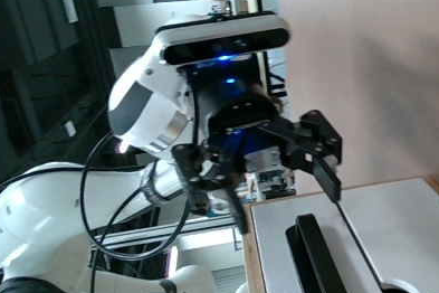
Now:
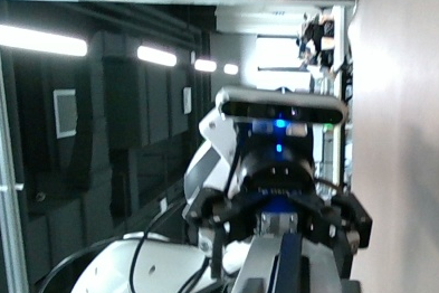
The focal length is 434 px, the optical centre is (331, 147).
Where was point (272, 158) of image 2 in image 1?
moved
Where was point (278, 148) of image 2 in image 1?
moved
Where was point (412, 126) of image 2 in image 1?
out of view
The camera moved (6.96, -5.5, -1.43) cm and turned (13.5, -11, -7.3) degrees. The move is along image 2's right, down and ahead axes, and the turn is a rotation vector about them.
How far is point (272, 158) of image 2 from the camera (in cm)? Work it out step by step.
Same point in image 1: it moved, so can't triangulate
Depth ~ 33.8 cm
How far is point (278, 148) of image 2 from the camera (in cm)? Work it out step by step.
Same point in image 1: it moved, so can't triangulate
Depth ~ 34.7 cm
